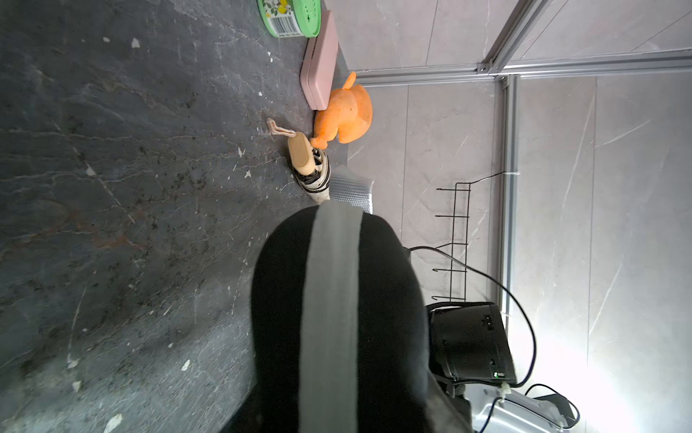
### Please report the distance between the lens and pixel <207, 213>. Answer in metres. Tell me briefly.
The depth is 0.210 m.

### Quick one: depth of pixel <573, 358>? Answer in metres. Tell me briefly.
It's roughly 0.652 m from the lens.

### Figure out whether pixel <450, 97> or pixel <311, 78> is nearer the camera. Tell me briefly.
Going with pixel <311, 78>.

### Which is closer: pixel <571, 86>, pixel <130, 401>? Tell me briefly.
Pixel <130, 401>, it seems.

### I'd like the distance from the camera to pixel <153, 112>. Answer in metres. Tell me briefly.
Roughly 0.161 m from the viewpoint.

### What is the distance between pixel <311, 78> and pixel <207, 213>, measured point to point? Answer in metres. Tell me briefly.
They're about 0.264 m apart.

